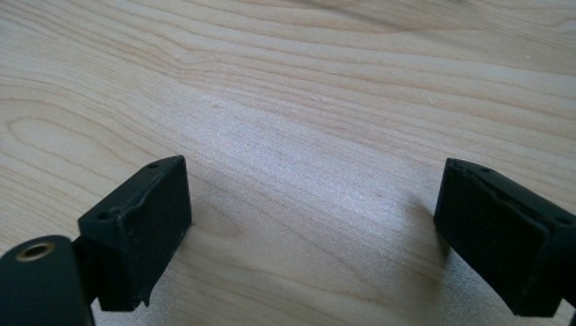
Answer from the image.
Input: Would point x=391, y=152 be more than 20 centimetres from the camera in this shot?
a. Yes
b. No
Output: b.
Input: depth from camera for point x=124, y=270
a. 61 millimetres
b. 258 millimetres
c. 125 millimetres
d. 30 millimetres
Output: a.
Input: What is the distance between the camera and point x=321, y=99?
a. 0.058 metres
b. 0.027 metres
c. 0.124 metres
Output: c.
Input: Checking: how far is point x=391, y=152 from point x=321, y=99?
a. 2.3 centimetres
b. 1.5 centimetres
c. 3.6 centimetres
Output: c.
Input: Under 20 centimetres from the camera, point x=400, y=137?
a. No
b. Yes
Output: b.
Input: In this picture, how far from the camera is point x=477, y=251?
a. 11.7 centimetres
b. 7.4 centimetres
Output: b.
